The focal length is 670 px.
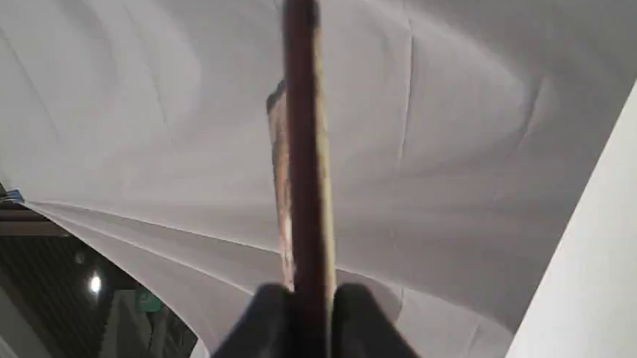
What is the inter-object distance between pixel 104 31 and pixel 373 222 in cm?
83.3

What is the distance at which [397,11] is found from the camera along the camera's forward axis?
120.7 cm

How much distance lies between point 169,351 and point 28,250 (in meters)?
2.352

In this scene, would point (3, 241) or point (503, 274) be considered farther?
point (3, 241)

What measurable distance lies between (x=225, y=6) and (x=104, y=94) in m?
0.377

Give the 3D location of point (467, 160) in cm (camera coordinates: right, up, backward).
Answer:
(34.0, 4.3, -152.5)

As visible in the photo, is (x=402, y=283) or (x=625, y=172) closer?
(x=625, y=172)

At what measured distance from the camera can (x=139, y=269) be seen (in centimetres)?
194.9

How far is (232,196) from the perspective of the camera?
65.94 inches

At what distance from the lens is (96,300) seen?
217.72 inches

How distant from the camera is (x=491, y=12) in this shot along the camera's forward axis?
1.194 meters

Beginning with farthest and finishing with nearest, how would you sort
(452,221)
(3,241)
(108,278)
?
(108,278) → (3,241) → (452,221)

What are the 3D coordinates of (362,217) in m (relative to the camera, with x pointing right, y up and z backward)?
(0.115, -0.101, -1.737)

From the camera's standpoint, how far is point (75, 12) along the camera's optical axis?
1.228m

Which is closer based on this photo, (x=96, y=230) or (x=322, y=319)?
(x=322, y=319)

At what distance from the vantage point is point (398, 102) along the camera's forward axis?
1393 millimetres

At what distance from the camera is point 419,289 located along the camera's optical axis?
1.987m

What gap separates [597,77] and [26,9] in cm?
108.7

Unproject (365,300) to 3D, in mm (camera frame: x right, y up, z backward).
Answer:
(7, -19, -106)

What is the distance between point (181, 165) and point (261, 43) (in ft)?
1.472

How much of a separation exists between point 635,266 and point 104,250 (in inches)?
68.88

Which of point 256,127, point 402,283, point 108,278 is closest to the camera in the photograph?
point 256,127

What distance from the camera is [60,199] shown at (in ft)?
5.807
